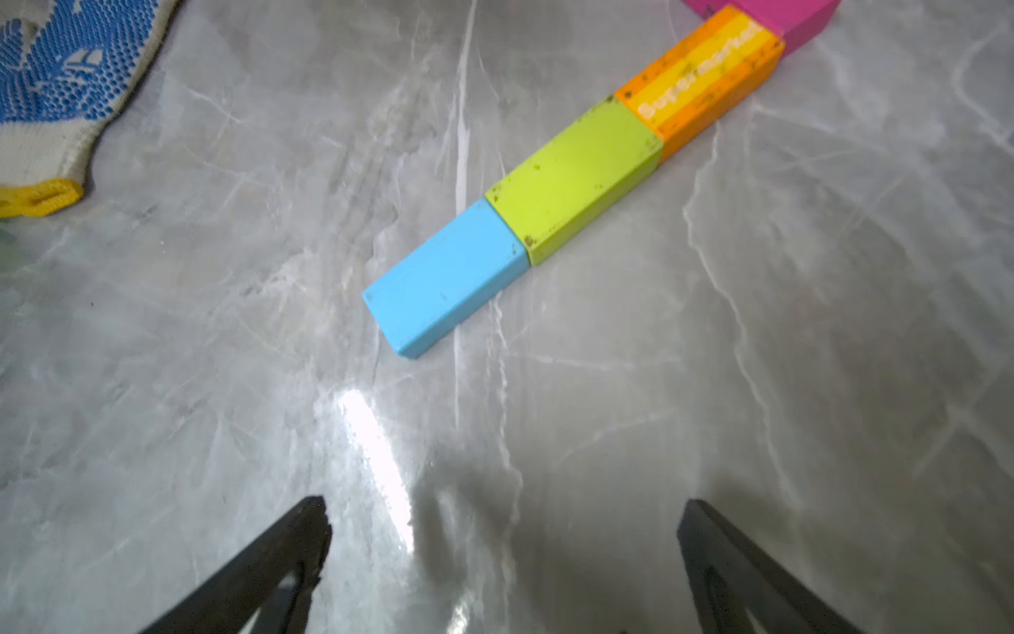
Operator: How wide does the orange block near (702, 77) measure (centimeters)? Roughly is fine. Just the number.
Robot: 3
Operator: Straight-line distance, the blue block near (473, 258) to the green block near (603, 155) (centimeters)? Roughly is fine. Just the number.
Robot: 6
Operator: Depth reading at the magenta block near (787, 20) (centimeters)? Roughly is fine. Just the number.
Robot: 13
